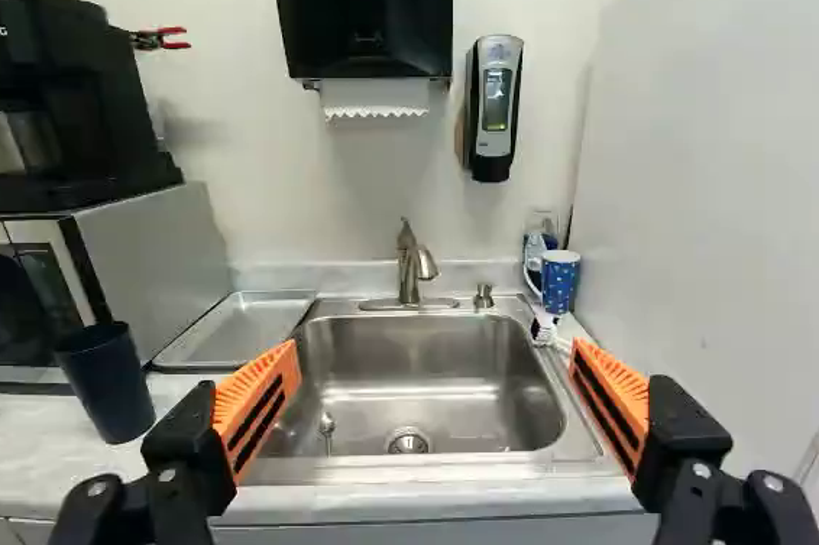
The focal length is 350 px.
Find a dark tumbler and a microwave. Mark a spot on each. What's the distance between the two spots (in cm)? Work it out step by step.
Dark tumbler: at (107, 379), depth ≈ 47.4 cm
Microwave: at (172, 265), depth ≈ 71.0 cm
Gap in the image plane ≈ 18.3 cm
Depth gap = 71.0 − 47.4 = 23.6 cm
Total distance = √(gap in the image plane² + depth gap²) = √(18.3² + 23.6²) = 29.9 cm
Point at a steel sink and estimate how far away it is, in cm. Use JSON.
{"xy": [420, 385], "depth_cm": 88.6}
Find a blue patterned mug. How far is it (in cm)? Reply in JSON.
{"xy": [559, 284], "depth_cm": 80.7}
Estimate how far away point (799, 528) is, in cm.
8.6
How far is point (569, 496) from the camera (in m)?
0.435
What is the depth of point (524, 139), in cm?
85.0
